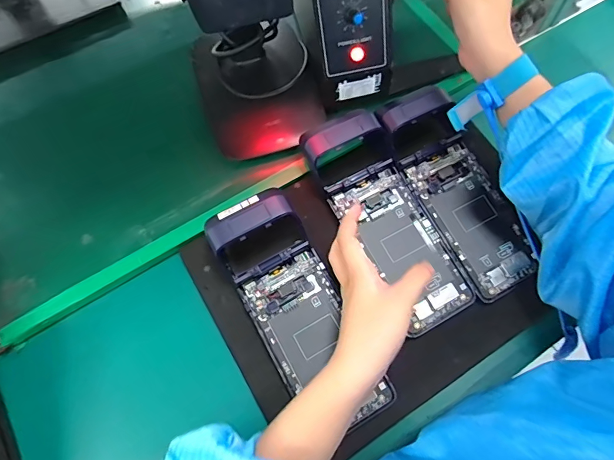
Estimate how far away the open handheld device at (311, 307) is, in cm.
36.2
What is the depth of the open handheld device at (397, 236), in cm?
40.7
